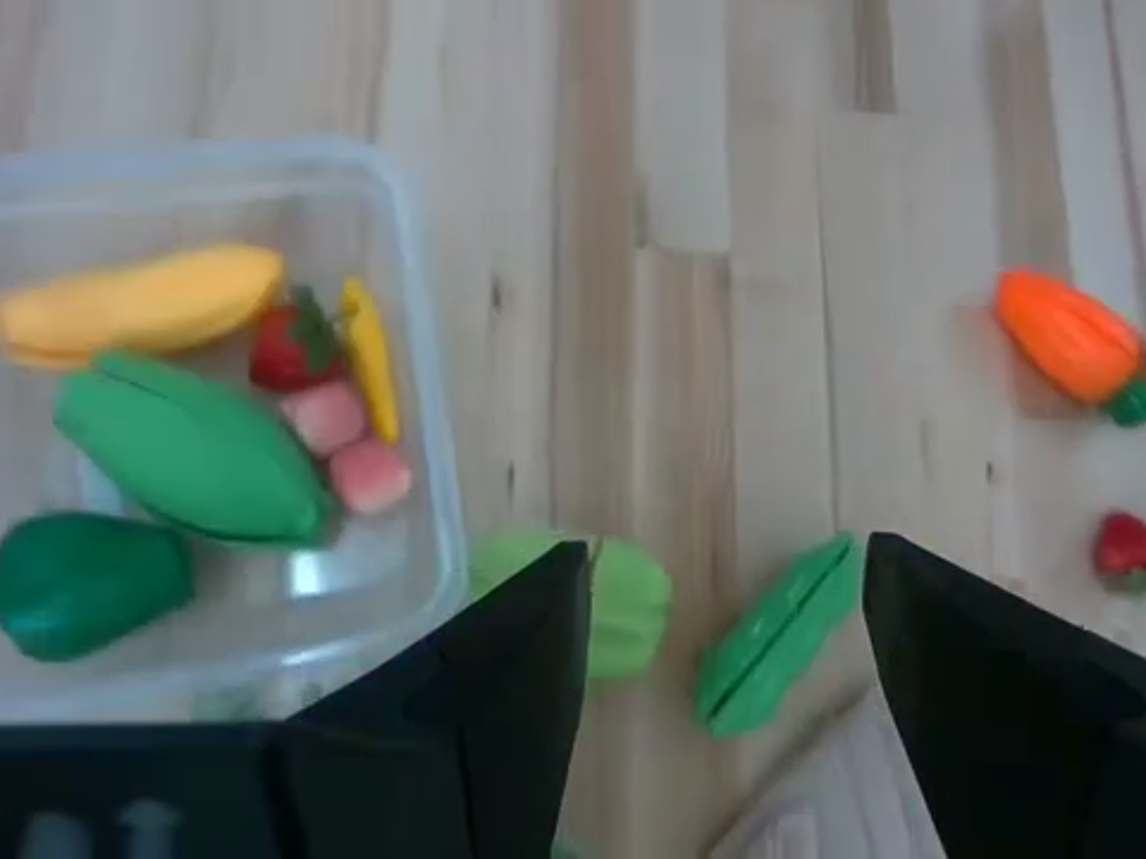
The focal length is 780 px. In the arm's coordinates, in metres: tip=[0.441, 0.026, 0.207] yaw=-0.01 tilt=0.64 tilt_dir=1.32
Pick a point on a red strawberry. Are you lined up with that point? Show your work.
Red strawberry: pixel (1135, 547)
Where the gripper would land if lowered vertically: (587, 621)
Error right in the picture ~ 0.235 m
Error up in the picture ~ 0.031 m
Picture right, in the arm's axes = (cos(yaw), sin(yaw)) = (cos(-0.01), sin(-0.01)) = (1.000, -0.010)
Picture up, in the arm's axes = (-sin(yaw), cos(yaw)) = (0.010, 1.000)
Move = error right * picture right + error up * picture up = 0.235 * (1.000, -0.010) + 0.031 * (0.010, 1.000) = (0.235, 0.029) m
Target = tip + move = (0.441, 0.026) + (0.235, 0.029) = (0.676, 0.055) m
Length of the move = sqrt(0.235**2 + 0.029**2) = 0.237 m
Lined up (within 0.02 m)? 0.237 >= 0.02, so no
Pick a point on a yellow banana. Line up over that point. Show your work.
Yellow banana: pixel (158, 306)
Where the gripper would land if lowered vertically: (587, 621)
Error right in the picture ~ -0.156 m
Error up in the picture ~ 0.103 m
Picture right, in the arm's axes = (cos(yaw), sin(yaw)) = (cos(-0.01), sin(-0.01)) = (1.000, -0.010)
Picture up, in the arm's axes = (-sin(yaw), cos(yaw)) = (0.010, 1.000)
Move = error right * picture right + error up * picture up = -0.156 * (1.000, -0.010) + 0.103 * (0.010, 1.000) = (-0.155, 0.105) m
Target = tip + move = (0.441, 0.026) + (-0.155, 0.105) = (0.286, 0.131) m
Length of the move = sqrt((-0.155)**2 + 0.105**2) = 0.187 m
Already lined up (within 0.02 m)? 0.187 >= 0.02, so no
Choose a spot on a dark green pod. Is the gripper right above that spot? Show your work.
Dark green pod: pixel (89, 576)
Where the gripper would land if lowered vertically: (587, 621)
Error right in the picture ~ -0.162 m
Error up in the picture ~ 0.010 m
Picture right, in the arm's axes = (cos(yaw), sin(yaw)) = (cos(-0.01), sin(-0.01)) = (1.000, -0.010)
Picture up, in the arm's axes = (-sin(yaw), cos(yaw)) = (0.010, 1.000)
Move = error right * picture right + error up * picture up = -0.162 * (1.000, -0.010) + 0.010 * (0.010, 1.000) = (-0.162, 0.012) m
Target = tip + move = (0.441, 0.026) + (-0.162, 0.012) = (0.279, 0.038) m
Length of the move = sqrt((-0.162)**2 + 0.012**2) = 0.162 m
Lined up (within 0.02 m)? 0.162 >= 0.02, so no
